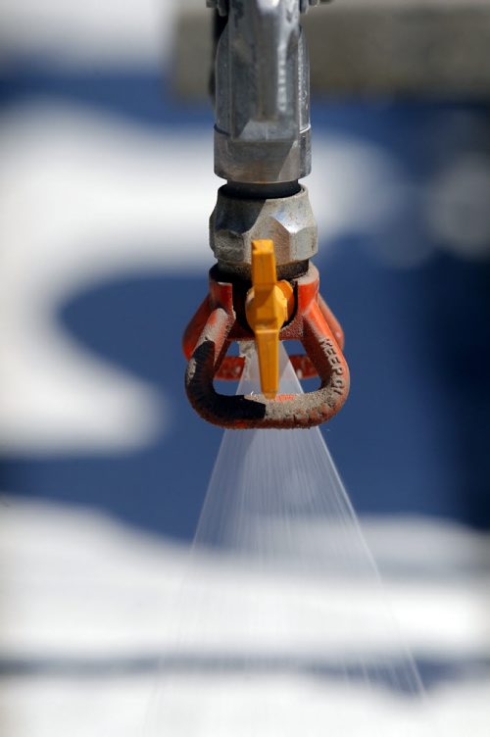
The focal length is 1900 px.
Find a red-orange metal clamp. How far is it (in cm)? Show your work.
Location: (236, 328)
Opposite edges: (185, 352), (348, 369)
Size in pixels = √((348 − 185)² + (369 − 352)²) = 164 px
Physical size ≈ 4.6 cm
Distance from the camera = focal length × physical size ÷ size in pixels = 1900 × 4.6 ÷ 164 = 53.3 cm
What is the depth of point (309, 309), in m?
0.533
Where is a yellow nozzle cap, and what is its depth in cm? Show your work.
Location: (267, 313)
Opposite edges: (265, 240), (270, 397)
Size in pixels = √((270 − 265)² + (397 − 240)²) = 157 px
Physical size ≈ 4.2 cm
Distance from the camera = focal length × physical size ÷ size in pixels = 1900 × 4.2 ÷ 157 = 50.8 cm
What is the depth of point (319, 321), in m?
0.537
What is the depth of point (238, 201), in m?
0.516
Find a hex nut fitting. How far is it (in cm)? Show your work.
Location: (263, 225)
Opposite edges: (210, 230), (316, 226)
Size in pixels = √((316 − 210)² + (230 − 226)²) = 106 px
Physical size ≈ 2.9 cm
Distance from the camera = focal length × physical size ÷ size in pixels = 1900 × 2.9 ÷ 106 = 52.0 cm
